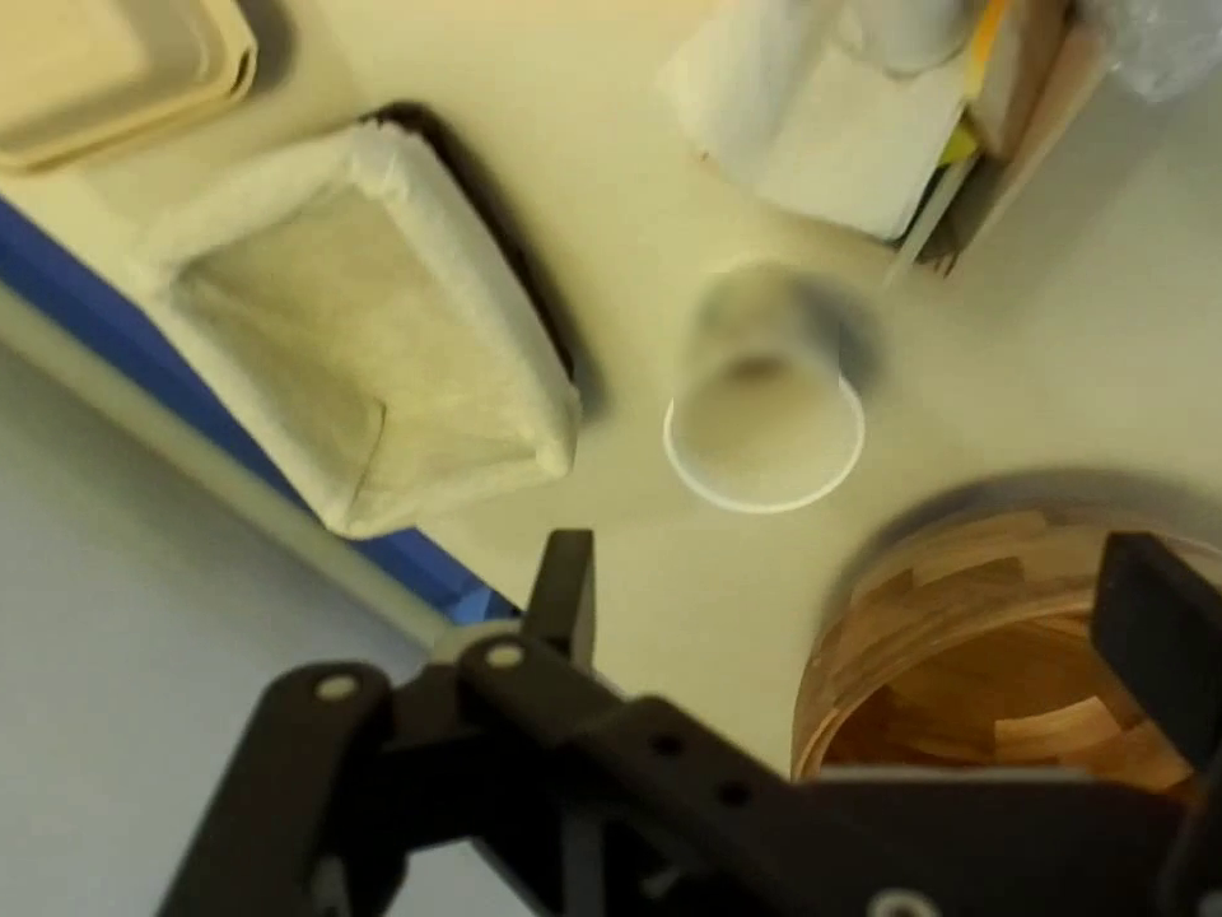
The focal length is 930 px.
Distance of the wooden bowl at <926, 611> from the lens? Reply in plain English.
The distance between the lens and the wooden bowl at <926, 611> is 18.0 in.
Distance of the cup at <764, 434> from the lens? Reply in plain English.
The distance between the lens and the cup at <764, 434> is 21.3 in.
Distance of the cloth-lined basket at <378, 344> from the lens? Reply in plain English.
The distance between the lens and the cloth-lined basket at <378, 344> is 19.9 in.
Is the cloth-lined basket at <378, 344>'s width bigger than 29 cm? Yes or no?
No
